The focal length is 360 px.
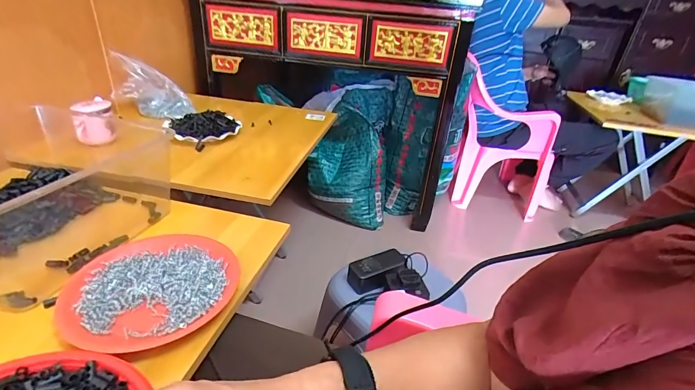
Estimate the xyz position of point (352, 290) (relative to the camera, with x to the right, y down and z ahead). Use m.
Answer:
(0.010, 0.203, 0.756)

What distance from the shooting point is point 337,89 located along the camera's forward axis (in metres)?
1.44

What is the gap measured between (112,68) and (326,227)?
2.905ft

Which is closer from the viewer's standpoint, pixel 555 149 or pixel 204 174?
pixel 204 174

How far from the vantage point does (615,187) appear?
5.239ft

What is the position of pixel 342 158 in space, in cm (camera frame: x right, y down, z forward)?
(-2.0, -15.5, 148.9)

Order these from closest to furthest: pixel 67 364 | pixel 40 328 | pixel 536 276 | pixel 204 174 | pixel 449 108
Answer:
pixel 536 276, pixel 67 364, pixel 40 328, pixel 204 174, pixel 449 108

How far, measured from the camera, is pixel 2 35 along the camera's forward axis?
80.2 centimetres

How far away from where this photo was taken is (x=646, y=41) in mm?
1827

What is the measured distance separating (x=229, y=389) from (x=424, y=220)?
137.5 cm

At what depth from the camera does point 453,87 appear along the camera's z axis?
1285mm

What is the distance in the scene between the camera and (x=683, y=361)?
0.579 feet

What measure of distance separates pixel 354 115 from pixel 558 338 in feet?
4.28

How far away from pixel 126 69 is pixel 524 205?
167.3 centimetres

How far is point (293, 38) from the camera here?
3.850ft

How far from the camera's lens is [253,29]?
47.72 inches

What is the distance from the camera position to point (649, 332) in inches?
7.28

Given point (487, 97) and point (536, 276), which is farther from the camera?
point (487, 97)

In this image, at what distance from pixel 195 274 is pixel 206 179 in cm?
76.7

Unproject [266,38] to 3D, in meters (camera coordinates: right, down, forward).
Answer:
(-0.273, -0.532, 1.204)

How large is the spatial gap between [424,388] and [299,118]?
36.34 inches

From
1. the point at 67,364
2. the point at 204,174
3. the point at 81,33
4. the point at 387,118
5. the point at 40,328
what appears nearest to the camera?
the point at 67,364

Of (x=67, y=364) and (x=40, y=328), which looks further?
(x=40, y=328)
